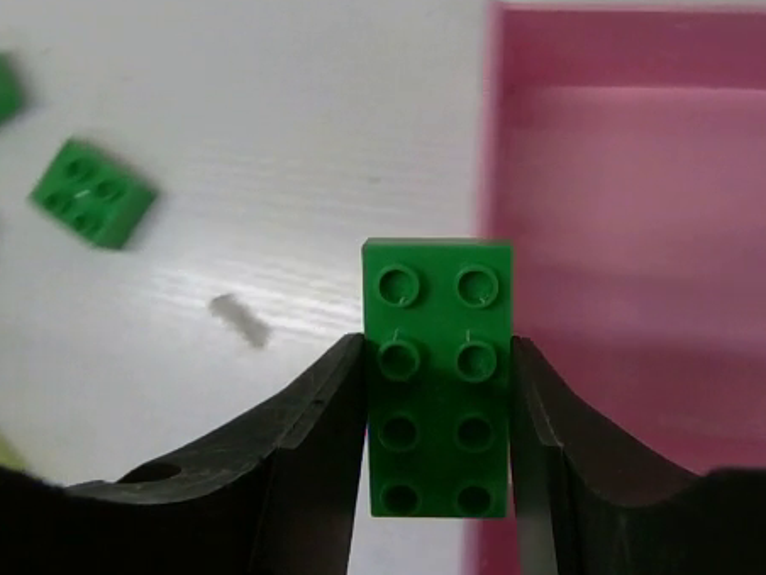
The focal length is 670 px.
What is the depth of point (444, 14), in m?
0.286
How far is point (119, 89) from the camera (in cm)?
29.8
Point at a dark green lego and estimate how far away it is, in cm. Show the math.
Position in the image: (436, 297)
Endpoints: (437, 241), (437, 516)
Size in pixels = 516 - 241 = 275 px
Physical size ≈ 5.8 cm
Distance from the camera = focal length × physical size / size in pixels = 670 × 5.8 / 275 = 14.1 cm
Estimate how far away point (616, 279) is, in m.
0.270
